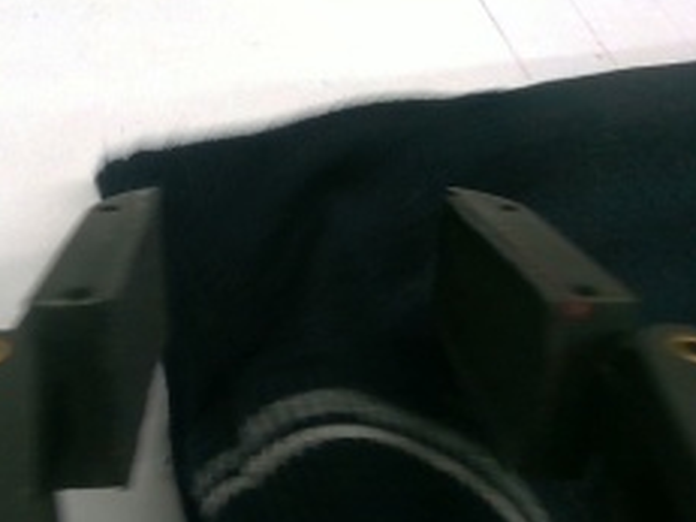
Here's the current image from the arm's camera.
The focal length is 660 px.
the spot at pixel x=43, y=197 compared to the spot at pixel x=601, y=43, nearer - The spot at pixel x=43, y=197.
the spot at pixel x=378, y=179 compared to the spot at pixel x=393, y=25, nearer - The spot at pixel x=378, y=179.
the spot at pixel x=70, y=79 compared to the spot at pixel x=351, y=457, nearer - The spot at pixel x=351, y=457.
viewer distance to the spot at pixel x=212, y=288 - 12.1 cm.
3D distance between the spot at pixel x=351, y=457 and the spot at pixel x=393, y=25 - 12.6 cm.
